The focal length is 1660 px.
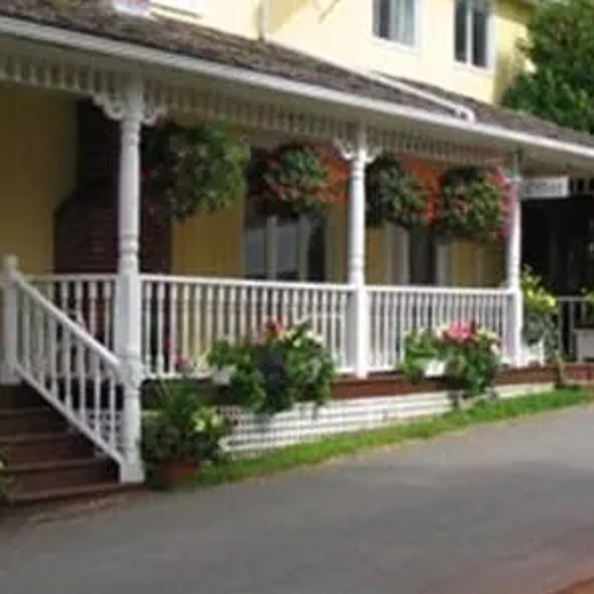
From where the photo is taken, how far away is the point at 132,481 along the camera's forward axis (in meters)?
13.6

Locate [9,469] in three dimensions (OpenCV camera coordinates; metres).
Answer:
(-2.19, 1.31, 12.81)

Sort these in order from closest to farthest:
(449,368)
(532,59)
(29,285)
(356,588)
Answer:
(356,588), (29,285), (449,368), (532,59)

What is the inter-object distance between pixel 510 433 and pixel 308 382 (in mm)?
2872

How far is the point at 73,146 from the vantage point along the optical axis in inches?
646

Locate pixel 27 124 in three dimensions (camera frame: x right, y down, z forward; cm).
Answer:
(-257, -164, 1583)

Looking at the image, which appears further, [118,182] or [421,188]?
[421,188]

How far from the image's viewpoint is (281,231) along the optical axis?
65.2ft

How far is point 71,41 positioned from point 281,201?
409 centimetres

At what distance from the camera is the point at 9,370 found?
48.5 feet

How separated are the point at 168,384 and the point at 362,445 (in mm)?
2624

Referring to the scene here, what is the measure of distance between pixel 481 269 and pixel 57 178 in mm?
9513

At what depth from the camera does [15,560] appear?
10793mm

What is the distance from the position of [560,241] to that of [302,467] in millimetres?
11419

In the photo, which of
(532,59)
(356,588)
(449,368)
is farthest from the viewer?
(532,59)

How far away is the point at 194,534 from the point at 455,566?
2.07 m

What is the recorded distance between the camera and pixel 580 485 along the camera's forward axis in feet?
45.1

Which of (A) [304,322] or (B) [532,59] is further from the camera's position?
(B) [532,59]

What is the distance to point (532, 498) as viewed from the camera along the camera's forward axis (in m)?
13.1

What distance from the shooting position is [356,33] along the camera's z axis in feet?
72.8

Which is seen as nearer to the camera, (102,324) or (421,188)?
(102,324)

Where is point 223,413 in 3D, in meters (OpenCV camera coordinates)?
(-0.66, 1.04, 14.98)

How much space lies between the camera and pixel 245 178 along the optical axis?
16.6 metres
